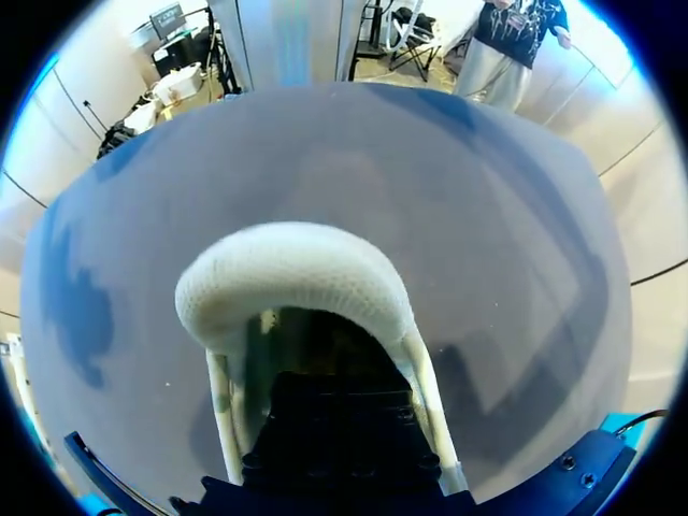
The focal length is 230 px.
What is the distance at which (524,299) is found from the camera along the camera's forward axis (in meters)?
0.160

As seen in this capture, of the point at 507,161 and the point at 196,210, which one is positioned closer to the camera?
the point at 196,210

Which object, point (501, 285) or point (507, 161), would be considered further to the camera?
point (507, 161)

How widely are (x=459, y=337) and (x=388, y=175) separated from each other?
141mm

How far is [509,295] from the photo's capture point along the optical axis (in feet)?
0.523

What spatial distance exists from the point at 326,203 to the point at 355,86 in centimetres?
17.7

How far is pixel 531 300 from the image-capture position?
0.526ft

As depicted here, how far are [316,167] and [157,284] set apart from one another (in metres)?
0.165

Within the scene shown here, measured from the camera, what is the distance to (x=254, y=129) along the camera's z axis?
18.4 centimetres

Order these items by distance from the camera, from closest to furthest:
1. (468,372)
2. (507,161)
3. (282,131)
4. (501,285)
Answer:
(468,372) < (501,285) < (282,131) < (507,161)

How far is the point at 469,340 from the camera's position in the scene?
0.483 ft

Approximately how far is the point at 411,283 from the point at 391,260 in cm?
2.1

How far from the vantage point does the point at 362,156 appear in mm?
182

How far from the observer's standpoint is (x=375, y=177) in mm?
177

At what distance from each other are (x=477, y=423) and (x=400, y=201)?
0.198 m

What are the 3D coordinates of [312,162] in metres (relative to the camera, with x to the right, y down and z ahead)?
(-0.025, -0.084, 0.176)

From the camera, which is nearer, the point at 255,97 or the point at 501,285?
the point at 501,285

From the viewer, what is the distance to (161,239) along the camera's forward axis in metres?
0.149

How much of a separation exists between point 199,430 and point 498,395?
0.244 m

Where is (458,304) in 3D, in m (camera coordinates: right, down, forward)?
(0.088, 0.031, 0.154)

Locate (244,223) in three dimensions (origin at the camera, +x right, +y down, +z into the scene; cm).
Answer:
(-7.3, -3.0, 15.8)

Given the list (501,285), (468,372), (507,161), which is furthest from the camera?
(507,161)

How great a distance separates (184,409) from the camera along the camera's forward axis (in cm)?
11.5
